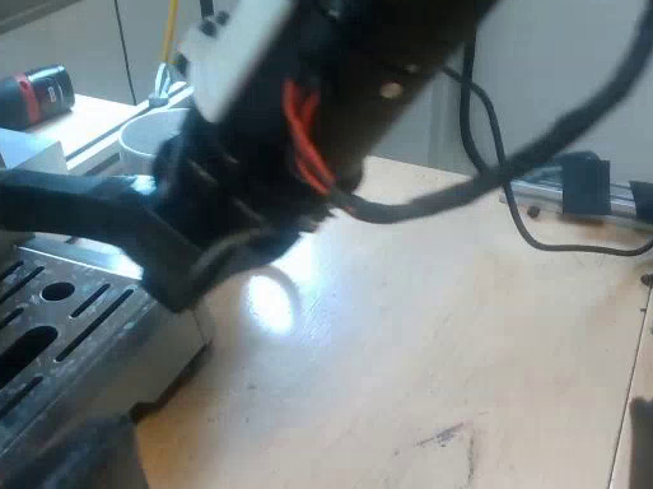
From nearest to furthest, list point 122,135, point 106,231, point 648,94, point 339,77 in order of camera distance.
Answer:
point 339,77 < point 106,231 < point 122,135 < point 648,94

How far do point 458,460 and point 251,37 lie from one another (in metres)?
0.27

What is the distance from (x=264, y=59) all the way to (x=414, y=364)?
29.0 centimetres

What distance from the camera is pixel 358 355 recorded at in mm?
493

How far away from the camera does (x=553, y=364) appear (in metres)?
0.48

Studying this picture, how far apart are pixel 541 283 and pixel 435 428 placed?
169 mm

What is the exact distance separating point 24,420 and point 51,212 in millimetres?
108

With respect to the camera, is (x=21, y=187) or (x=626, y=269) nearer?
(x=21, y=187)

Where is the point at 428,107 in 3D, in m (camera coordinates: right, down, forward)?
(0.186, -0.249, 1.418)

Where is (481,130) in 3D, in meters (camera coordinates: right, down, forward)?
(0.307, -0.225, 1.531)

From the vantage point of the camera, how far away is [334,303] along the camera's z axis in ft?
1.77

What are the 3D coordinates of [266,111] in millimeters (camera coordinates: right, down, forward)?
(-19, -42, 249)

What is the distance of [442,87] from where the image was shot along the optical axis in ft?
4.69

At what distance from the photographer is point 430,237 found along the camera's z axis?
24.06 inches

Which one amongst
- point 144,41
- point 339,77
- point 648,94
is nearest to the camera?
point 339,77

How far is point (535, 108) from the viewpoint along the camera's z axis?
1477 millimetres

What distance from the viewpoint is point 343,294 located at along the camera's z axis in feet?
1.80

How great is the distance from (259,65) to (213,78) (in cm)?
2.1

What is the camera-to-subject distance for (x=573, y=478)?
40.6cm

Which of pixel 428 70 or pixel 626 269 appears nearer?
pixel 428 70

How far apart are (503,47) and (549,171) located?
2.840 ft

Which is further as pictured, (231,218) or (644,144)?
(644,144)

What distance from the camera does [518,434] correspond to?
0.43m
